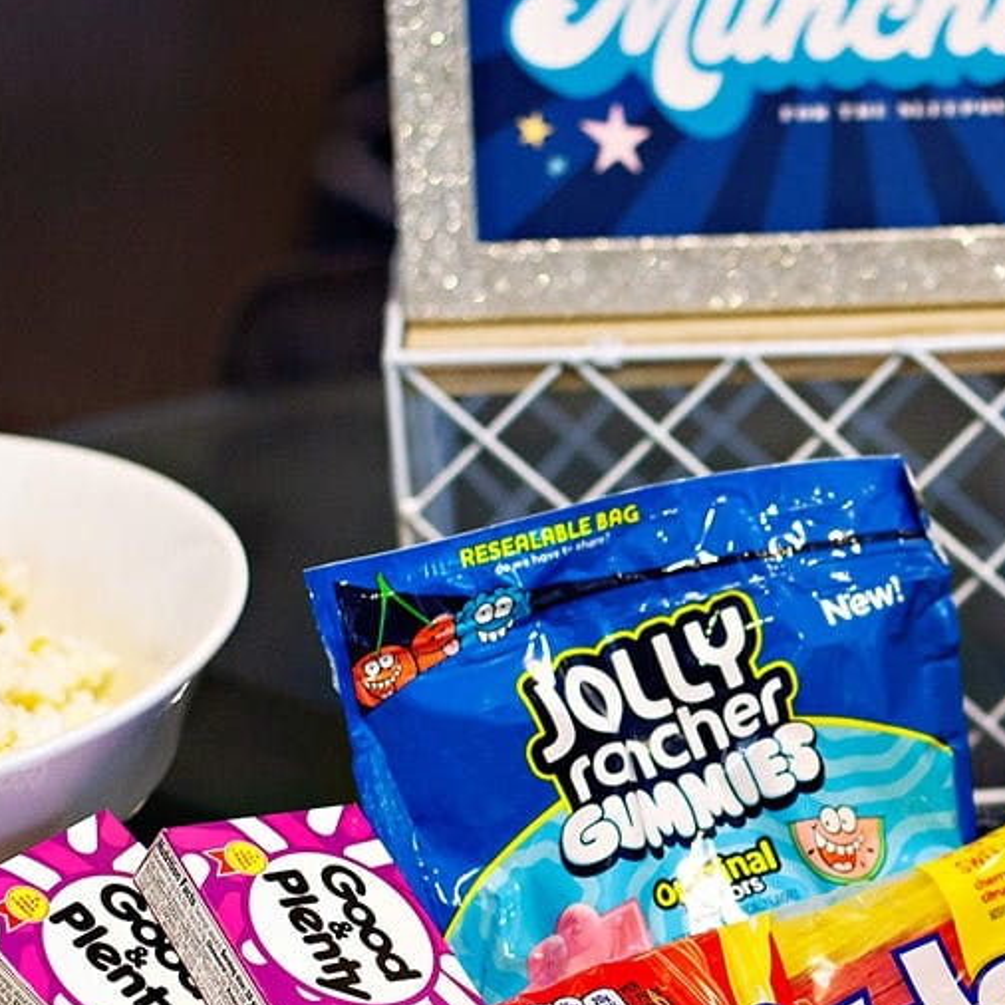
Looking at this photo, what's the depth of the jolly rancher gummies bag seen at (652,708) (m)? Format: JSON
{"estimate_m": 1.22}
